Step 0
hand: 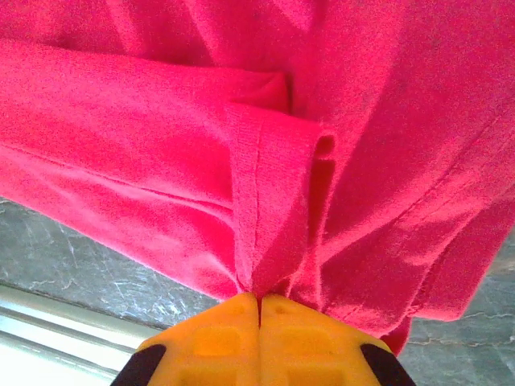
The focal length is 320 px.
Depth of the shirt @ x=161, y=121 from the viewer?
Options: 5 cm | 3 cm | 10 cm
10 cm
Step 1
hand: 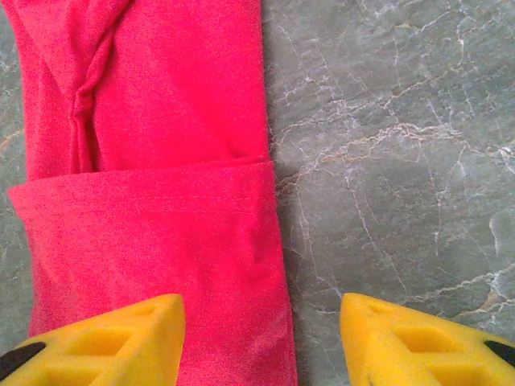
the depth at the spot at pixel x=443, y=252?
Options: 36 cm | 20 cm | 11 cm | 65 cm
11 cm
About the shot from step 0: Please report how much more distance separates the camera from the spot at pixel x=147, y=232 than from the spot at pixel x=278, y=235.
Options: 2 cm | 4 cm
4 cm
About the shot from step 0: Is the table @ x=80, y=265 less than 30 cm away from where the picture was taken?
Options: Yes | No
Yes
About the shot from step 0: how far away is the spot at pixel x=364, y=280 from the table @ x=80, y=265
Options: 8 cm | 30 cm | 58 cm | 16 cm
16 cm
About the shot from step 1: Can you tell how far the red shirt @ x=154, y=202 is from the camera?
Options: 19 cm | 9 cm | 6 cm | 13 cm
13 cm
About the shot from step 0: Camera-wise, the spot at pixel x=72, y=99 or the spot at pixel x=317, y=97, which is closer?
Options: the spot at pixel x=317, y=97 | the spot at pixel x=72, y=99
the spot at pixel x=317, y=97
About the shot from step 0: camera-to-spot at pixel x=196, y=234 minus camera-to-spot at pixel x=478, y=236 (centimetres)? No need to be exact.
3 cm.
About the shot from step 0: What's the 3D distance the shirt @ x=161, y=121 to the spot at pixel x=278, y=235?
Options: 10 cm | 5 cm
5 cm
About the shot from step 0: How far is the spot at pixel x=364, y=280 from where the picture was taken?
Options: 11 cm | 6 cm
11 cm
